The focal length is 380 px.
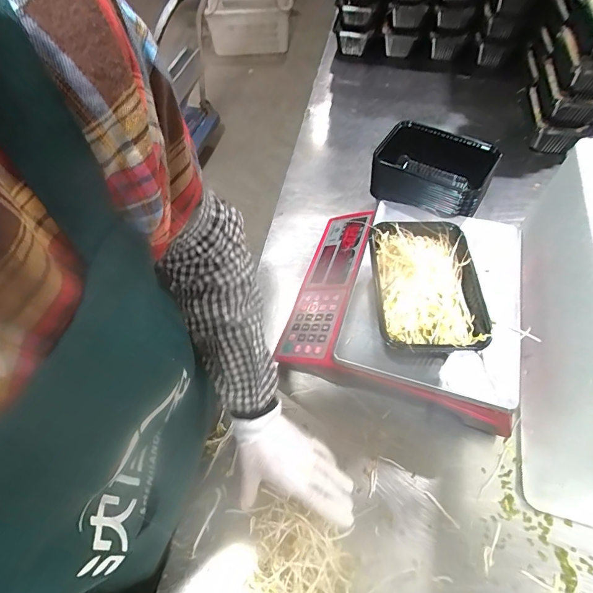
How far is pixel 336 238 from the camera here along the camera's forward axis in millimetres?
656

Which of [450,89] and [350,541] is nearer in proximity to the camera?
[350,541]

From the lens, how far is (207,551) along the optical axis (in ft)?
1.467

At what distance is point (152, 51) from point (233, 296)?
22.7cm

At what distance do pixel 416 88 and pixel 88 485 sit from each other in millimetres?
1144

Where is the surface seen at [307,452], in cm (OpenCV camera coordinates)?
(1.4, 19.1, 46.5)

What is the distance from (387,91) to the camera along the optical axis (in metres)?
1.000

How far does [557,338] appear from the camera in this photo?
478mm

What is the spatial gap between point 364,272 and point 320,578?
0.381 m

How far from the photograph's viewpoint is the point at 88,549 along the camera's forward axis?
22.8 cm

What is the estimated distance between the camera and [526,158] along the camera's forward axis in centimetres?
86.1

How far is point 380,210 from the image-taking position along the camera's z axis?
2.073ft

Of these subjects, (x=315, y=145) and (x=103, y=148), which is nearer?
(x=103, y=148)

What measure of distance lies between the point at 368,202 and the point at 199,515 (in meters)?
0.596

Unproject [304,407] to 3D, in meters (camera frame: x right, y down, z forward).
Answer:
(0.011, 0.160, 0.544)

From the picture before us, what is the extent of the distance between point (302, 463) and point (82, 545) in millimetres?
271

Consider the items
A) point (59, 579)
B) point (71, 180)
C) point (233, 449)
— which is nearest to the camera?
point (71, 180)

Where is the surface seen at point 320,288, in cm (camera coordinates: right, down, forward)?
(3.8, -1.3, 60.2)

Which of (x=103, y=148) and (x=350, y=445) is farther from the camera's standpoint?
(x=350, y=445)

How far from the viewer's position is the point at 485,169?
63.9cm

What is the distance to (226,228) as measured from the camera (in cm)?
37.2

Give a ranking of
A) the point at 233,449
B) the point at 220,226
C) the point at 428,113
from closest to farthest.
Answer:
the point at 220,226
the point at 233,449
the point at 428,113

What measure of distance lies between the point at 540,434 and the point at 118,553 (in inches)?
18.56
